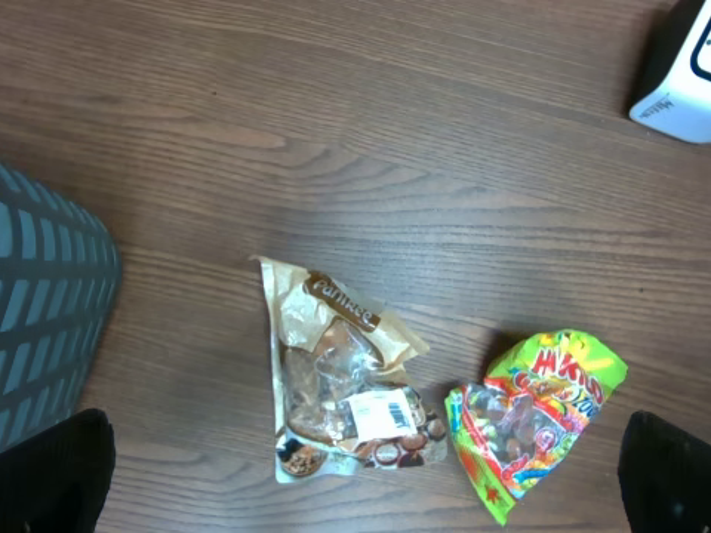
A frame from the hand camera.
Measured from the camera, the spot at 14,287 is 9.0 in away.
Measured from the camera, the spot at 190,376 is 16.4 in away.
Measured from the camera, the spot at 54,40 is 16.2 in away.
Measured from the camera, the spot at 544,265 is 17.5 in away.
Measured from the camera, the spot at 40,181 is 16.1 in away.
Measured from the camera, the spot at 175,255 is 16.5 in away.
